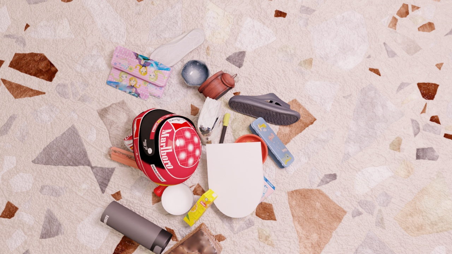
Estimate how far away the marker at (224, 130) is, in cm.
122.4
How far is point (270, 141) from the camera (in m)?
1.157
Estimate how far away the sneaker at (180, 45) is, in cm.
126.3
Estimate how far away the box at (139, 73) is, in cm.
124.0
